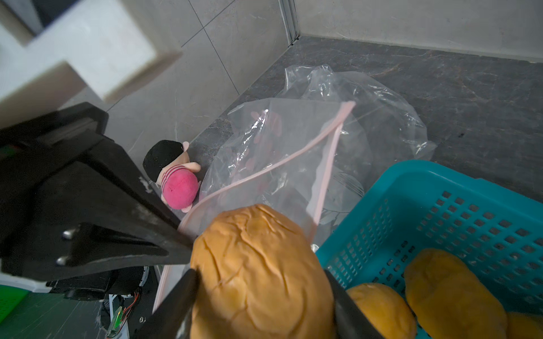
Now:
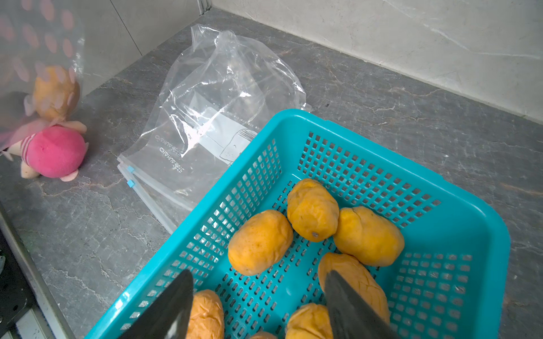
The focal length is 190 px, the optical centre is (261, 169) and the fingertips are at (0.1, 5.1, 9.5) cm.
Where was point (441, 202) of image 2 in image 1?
out of view
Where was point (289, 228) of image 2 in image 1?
[412, 321]
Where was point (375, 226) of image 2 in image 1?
out of view
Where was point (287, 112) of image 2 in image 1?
[409, 164]
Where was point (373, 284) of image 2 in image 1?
out of view
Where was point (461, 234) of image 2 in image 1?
out of view
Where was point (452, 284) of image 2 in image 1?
out of view
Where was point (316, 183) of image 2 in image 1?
[455, 261]
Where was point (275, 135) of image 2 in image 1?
[389, 193]
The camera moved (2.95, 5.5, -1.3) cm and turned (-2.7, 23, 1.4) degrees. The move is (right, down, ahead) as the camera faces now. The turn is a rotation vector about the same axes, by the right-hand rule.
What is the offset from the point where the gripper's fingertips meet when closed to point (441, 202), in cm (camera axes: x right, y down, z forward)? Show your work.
Match in image 1: out of view, so can't triangulate
Estimated depth ~ 20.6 cm
Right of the camera ~ 19.5 cm
Down from the camera ~ 3.3 cm
Offset = (right, down, depth) - fingertips = (19.5, 3.3, 20.6) - (0.1, 5.1, 9.5) = (19.4, -1.8, 11.1) cm
If I closed now, would that point be between the fingertips? no
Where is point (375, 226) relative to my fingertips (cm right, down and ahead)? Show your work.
Match in image 1: out of view, so can't triangulate
Estimated depth ~ 22.6 cm
Right of the camera ~ 13.5 cm
Down from the camera ~ 6.3 cm
Offset = (right, down, depth) - fingertips = (13.5, 6.3, 22.6) - (0.1, 5.1, 9.5) = (13.4, 1.2, 13.1) cm
If I closed now, would that point be between the fingertips? no
